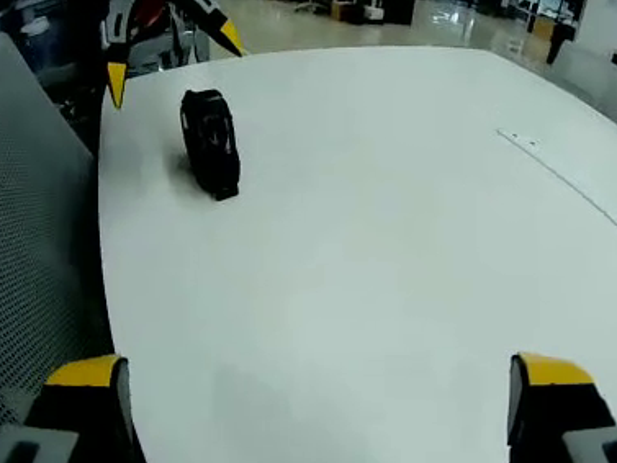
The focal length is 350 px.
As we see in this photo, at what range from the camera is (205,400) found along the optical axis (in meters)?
0.200

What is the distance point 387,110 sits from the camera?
1.662 ft

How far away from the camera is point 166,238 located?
294 millimetres

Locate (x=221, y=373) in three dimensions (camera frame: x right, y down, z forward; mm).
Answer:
(-58, 96, 214)

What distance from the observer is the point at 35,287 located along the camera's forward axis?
0.652ft

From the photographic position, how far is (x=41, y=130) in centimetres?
27.6

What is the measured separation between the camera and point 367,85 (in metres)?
0.575

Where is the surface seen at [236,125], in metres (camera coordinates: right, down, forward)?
(-0.098, -0.141, 0.442)

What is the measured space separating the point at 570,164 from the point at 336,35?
3522 mm

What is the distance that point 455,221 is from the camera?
0.335 meters

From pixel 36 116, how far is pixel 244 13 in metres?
4.554

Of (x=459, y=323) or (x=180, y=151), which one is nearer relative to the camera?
(x=459, y=323)

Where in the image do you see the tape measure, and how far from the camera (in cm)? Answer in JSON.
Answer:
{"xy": [208, 141], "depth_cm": 30.9}

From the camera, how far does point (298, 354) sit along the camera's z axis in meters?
0.229

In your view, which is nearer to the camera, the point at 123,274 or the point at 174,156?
the point at 123,274

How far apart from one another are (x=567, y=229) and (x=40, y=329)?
20.70 inches

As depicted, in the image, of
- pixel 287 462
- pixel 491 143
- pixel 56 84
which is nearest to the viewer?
pixel 287 462

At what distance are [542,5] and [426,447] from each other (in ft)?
22.491
